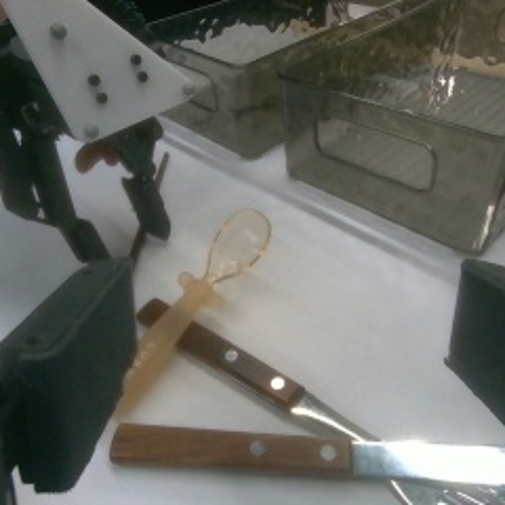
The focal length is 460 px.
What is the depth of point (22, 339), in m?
0.07
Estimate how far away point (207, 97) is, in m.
0.36
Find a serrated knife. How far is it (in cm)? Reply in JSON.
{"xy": [167, 447], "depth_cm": 18.5}
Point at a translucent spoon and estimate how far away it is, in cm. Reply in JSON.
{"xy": [240, 238], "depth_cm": 29.2}
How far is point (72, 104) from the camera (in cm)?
18.5
